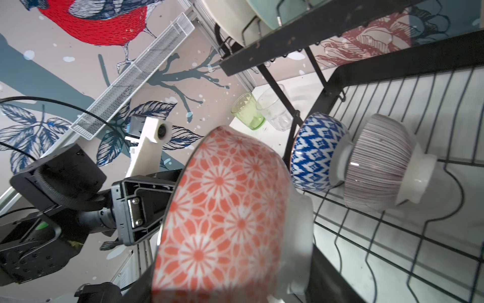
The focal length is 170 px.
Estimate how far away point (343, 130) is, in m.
0.23
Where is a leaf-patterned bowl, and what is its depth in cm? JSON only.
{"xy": [227, 253], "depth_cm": 5.9}
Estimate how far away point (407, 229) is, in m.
0.19
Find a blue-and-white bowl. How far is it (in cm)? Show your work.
Location: (323, 145)
Edge pixels: (310, 190), (331, 117)
Size in pixels = √((331 - 310)² + (190 - 117)²) = 76 px
Physical size ≈ 10.0 cm
Distance from the camera = focal length · physical size / size in pixels = 170 · 10.0 / 76 = 22.4 cm
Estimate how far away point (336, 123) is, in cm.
23.0
